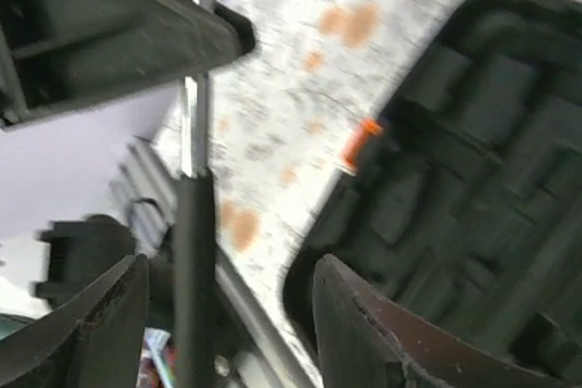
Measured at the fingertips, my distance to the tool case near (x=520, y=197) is 0.213 m.
